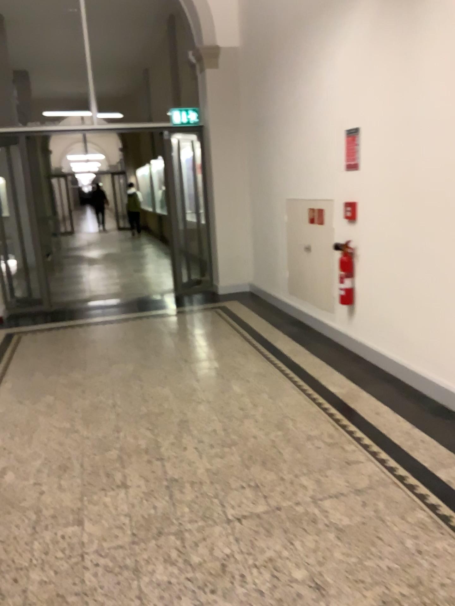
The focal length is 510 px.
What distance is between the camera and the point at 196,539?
6.76 ft

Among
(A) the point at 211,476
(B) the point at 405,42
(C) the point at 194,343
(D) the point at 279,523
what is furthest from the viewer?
(C) the point at 194,343

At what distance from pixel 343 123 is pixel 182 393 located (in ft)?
7.79

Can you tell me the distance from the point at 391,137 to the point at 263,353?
1.98m

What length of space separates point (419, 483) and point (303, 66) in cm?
354

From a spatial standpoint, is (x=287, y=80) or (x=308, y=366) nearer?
(x=308, y=366)

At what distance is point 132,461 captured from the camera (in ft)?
8.85

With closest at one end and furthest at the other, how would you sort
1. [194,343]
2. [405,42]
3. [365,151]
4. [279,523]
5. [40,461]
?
[279,523] → [40,461] → [405,42] → [365,151] → [194,343]

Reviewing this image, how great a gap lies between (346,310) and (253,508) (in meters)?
2.26

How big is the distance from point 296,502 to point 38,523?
114 centimetres

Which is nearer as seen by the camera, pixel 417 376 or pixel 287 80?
pixel 417 376

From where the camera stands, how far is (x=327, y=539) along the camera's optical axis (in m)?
2.01

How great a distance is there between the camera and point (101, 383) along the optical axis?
12.5ft

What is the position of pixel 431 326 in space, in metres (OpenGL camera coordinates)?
(1.28, -0.19, -3.17)

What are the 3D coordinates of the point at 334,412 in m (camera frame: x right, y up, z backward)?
(0.66, -0.71, -3.12)

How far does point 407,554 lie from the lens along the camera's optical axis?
6.31 feet

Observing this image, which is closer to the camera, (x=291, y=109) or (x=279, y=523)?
(x=279, y=523)

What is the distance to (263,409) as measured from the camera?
10.6 ft

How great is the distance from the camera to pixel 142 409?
3322mm

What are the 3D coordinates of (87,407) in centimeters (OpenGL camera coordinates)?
(-93, -74, -339)

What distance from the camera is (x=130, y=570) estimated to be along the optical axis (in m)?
1.91

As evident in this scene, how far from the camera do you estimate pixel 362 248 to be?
386 centimetres

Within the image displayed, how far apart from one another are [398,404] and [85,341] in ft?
9.91
